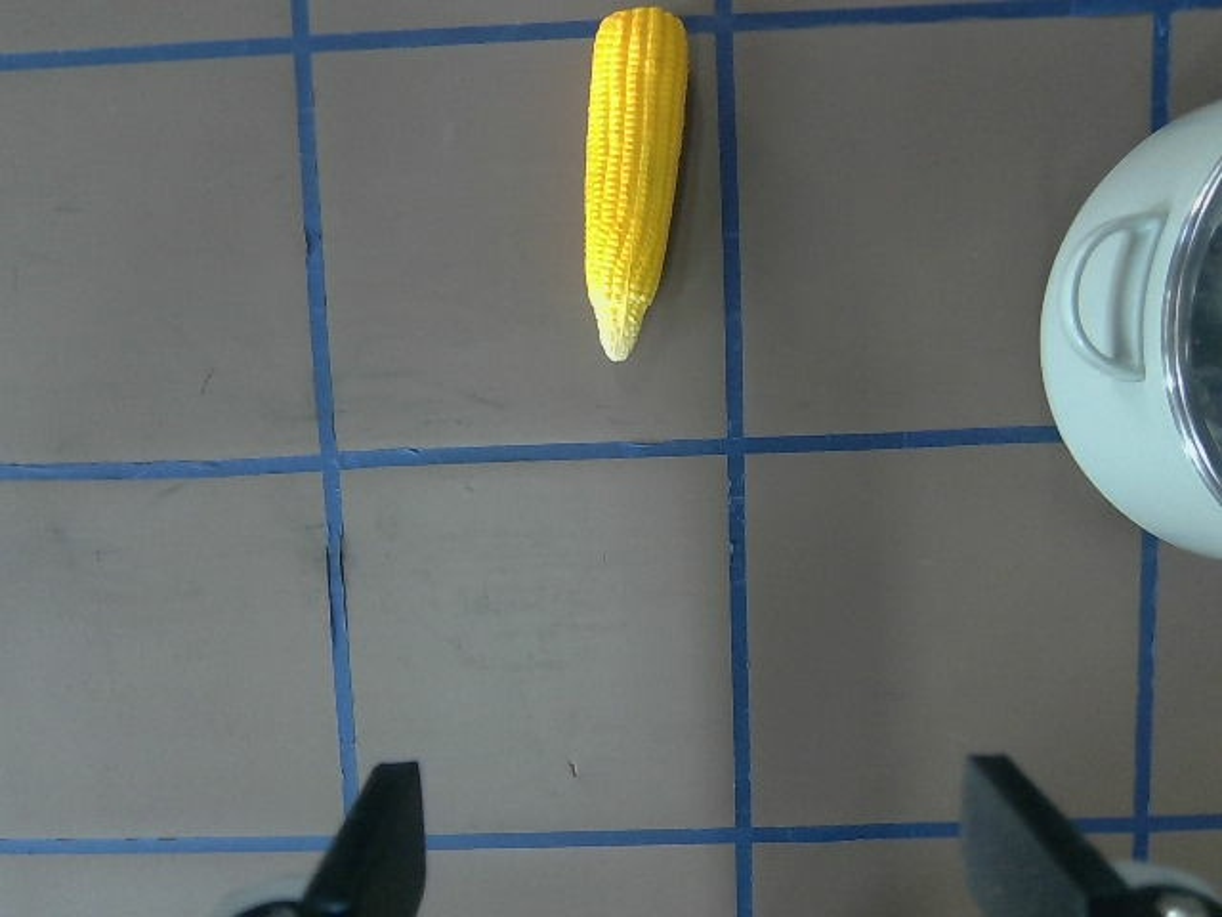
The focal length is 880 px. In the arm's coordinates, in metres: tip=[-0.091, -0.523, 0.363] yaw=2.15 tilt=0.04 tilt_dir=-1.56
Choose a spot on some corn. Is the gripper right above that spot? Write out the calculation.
Corn: pixel (638, 174)
Spot straight below the gripper: (660, 508)
Gap right in the picture ~ -0.011 m
Gap up in the picture ~ 0.182 m
Picture right, in the arm's axes = (cos(yaw), sin(yaw)) = (cos(2.15), sin(2.15)) = (-0.547, 0.837)
Picture up, in the arm's axes = (-sin(yaw), cos(yaw)) = (-0.837, -0.547)
Move = gap right * picture right + gap up * picture up = -0.011 * (-0.547, 0.837) + 0.182 * (-0.837, -0.547) = (-0.146, -0.109) m
Goal = tip + move = (-0.091, -0.523) + (-0.146, -0.109) = (-0.237, -0.632) m
Distance to move = sqrt((-0.146)**2 + (-0.109)**2) = 0.182 m
Lined up (within 0.02 m)? 0.182 >= 0.02, so no
